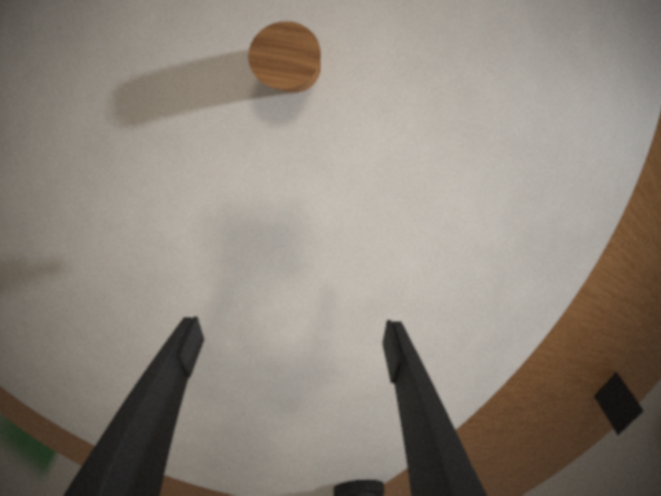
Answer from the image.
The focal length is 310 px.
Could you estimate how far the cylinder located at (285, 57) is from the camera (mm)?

108

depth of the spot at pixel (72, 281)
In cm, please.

21.6

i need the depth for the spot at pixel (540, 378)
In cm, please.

133.3

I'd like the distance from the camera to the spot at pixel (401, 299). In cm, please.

22.9

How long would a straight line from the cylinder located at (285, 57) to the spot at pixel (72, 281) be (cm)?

27.5

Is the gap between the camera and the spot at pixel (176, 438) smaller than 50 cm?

yep

